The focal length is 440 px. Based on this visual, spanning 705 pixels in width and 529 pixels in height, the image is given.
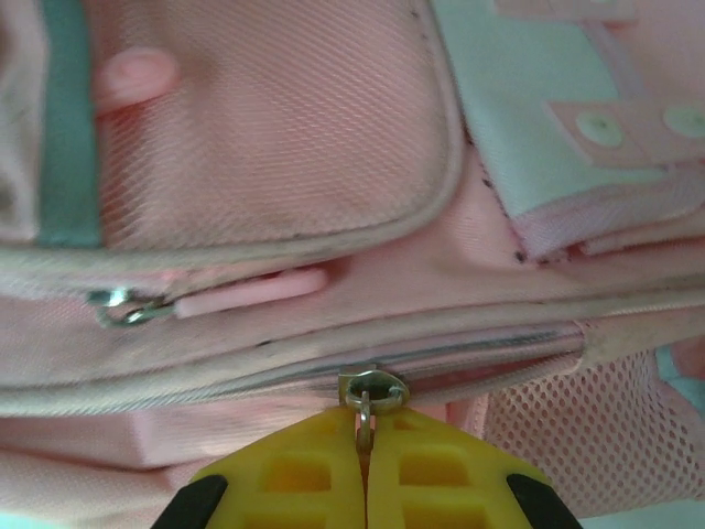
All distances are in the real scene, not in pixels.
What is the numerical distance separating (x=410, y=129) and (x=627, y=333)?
6.4cm

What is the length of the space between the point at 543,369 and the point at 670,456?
1.46 inches

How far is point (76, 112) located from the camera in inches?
3.47

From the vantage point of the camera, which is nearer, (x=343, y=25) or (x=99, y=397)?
(x=99, y=397)

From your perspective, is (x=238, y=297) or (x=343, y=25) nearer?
(x=238, y=297)

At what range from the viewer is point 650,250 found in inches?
3.72

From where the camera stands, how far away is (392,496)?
0.190 feet

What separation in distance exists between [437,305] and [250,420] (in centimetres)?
4.7

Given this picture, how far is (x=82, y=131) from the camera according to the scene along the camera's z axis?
87 mm

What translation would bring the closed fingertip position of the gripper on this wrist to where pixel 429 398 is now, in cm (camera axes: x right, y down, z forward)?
(1.4, -0.7, 0.0)

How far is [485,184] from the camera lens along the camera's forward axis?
0.10m

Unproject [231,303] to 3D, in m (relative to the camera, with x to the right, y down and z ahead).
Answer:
(-0.023, 0.007, 0.083)

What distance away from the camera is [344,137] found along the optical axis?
95 mm

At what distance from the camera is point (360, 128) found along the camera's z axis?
0.314 ft

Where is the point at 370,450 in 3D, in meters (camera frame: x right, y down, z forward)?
(0.003, 0.029, 0.071)

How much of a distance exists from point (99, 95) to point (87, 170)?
0.02 meters

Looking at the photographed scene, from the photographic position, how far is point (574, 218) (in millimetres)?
89

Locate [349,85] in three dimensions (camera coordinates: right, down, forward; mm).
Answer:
(-1, -42, 100)

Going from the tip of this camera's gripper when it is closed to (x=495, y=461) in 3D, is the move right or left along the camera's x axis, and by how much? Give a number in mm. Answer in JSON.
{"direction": "right", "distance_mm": 20}

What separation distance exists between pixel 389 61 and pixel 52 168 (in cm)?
7.5

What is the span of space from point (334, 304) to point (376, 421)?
0.02 meters

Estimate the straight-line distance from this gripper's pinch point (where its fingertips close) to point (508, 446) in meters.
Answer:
0.03

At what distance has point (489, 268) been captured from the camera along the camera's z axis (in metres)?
0.09

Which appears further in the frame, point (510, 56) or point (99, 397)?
point (510, 56)
